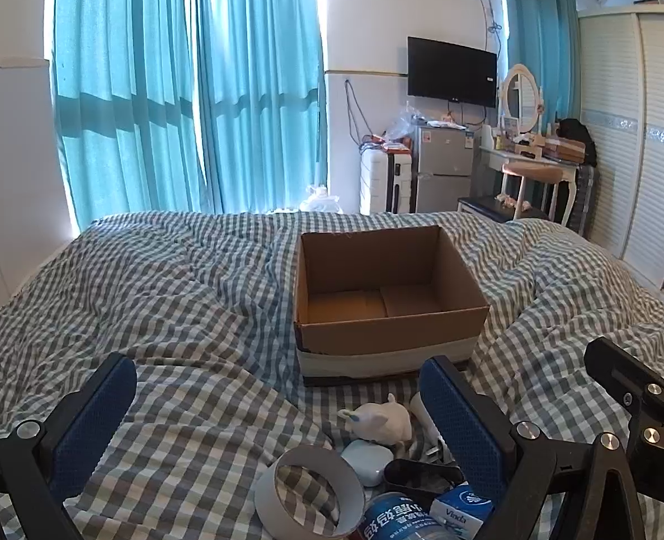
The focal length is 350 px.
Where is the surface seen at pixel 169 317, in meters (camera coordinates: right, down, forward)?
(-0.196, 0.060, 0.385)

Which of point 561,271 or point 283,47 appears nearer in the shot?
point 561,271

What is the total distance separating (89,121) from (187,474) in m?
1.28

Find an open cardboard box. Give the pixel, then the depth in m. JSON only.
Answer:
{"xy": [389, 301], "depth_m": 0.521}

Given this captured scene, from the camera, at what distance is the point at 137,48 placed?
3.799 ft

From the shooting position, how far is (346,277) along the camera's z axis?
0.53 m

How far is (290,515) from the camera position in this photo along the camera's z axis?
0.18m

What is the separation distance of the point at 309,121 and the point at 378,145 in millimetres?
600

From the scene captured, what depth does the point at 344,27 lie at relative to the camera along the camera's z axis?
195.1 cm

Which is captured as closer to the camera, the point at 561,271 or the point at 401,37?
the point at 561,271

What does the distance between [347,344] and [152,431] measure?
0.21 metres

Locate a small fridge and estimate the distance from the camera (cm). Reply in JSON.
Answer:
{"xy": [442, 167], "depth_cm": 206.0}

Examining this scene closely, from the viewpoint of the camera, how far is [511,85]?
6.890 feet

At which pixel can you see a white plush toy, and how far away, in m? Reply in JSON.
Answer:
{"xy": [383, 422], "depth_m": 0.302}

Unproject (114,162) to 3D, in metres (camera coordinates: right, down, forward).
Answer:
(-0.843, -0.428, 1.108)

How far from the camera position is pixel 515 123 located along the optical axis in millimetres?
2191

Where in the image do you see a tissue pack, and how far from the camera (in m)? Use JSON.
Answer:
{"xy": [461, 508], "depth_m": 0.184}

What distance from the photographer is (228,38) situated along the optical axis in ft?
6.43

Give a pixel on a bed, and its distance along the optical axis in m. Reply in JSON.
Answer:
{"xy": [179, 301], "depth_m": 0.406}

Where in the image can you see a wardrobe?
[637, 128]

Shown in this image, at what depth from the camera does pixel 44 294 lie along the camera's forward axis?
487 millimetres

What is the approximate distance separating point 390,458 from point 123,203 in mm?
1345

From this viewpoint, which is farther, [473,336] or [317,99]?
[317,99]
